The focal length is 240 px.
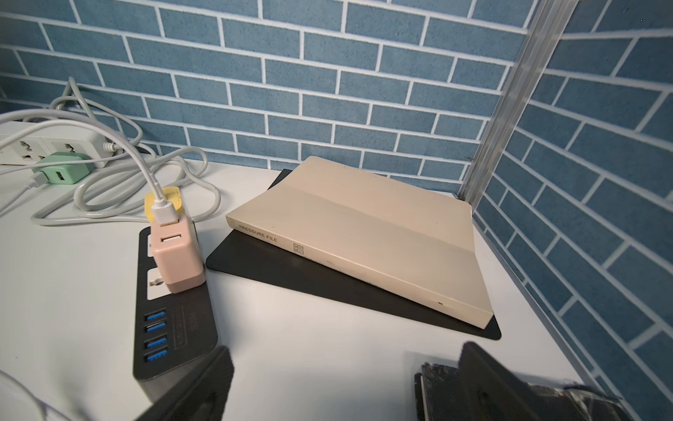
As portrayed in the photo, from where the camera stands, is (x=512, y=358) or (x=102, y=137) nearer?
(x=512, y=358)

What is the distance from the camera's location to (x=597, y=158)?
0.935 feet

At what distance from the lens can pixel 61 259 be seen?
0.796 feet

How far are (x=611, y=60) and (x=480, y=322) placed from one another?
1.118ft

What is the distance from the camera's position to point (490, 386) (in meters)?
0.074

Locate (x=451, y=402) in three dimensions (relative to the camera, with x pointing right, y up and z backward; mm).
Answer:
(78, -119, -160)

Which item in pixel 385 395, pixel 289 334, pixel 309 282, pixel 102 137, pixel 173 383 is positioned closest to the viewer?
pixel 173 383

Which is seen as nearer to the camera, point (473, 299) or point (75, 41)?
point (473, 299)

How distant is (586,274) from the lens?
0.279 meters

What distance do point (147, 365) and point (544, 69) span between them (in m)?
0.577

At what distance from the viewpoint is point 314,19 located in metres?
0.363

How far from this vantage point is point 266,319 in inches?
8.49

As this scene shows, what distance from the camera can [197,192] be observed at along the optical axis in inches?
14.41

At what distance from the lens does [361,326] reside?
8.81 inches

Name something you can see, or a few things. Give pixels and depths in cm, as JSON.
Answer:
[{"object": "black power strip", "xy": [175, 328], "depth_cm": 16.7}, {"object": "beige folder", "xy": [364, 233], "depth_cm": 30.2}]

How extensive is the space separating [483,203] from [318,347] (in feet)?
1.427

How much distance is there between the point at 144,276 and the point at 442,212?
0.376 m

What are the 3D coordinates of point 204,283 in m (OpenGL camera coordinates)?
(-0.111, -0.053, -0.197)
